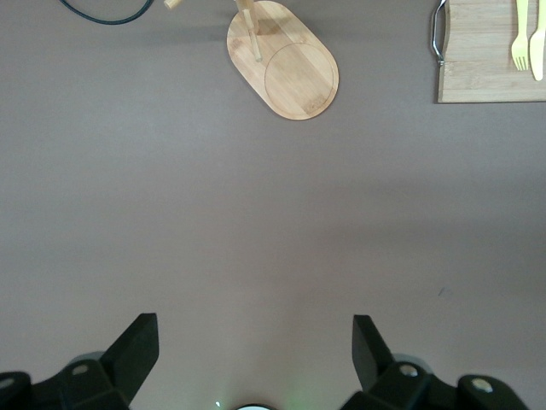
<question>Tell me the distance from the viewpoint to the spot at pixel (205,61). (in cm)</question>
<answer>57.9 cm.</answer>
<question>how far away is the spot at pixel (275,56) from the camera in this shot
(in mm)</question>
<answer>567 mm.</answer>
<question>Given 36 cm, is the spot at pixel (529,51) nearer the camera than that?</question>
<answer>Nope.</answer>
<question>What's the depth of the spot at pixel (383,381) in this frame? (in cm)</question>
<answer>10.1 cm.</answer>
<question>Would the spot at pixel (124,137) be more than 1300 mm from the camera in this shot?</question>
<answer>Nope.</answer>
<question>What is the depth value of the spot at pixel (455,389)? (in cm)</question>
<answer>10.2 cm.</answer>
